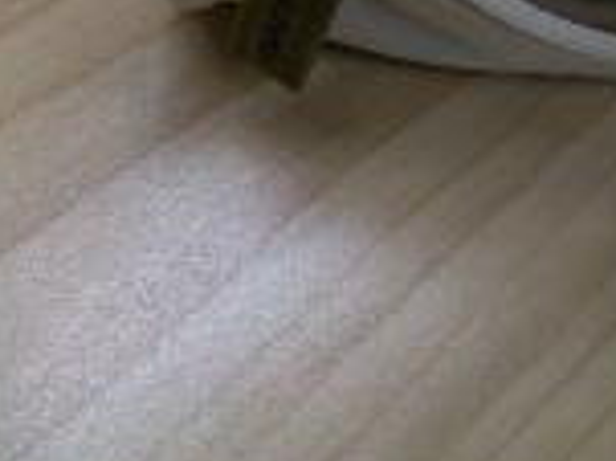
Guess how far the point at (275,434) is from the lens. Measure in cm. I'd say 9.4cm.
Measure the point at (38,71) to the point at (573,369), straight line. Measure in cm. Around 7.2cm, point to point.
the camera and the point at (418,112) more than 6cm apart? Yes
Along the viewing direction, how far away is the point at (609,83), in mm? 116mm.
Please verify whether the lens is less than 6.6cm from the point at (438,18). No
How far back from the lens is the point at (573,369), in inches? The depth is 4.0in.
